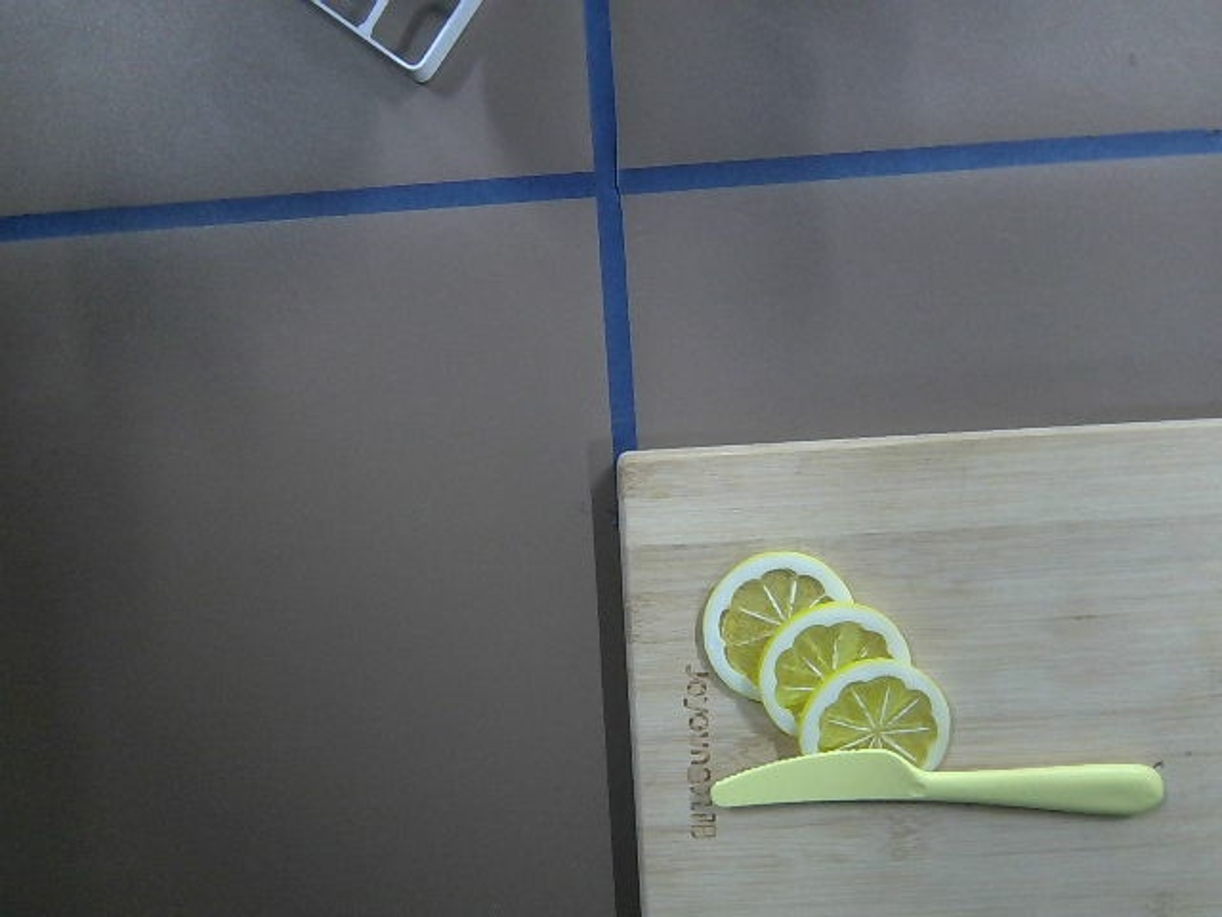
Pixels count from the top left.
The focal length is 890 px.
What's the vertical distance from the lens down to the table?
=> roughly 14.0 inches
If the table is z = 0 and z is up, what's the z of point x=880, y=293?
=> roughly 0.0 inches
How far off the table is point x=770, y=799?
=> roughly 0.7 inches
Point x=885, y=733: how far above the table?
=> roughly 0.7 inches
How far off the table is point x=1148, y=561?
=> roughly 0.6 inches
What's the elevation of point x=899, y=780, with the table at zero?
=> roughly 0.8 inches
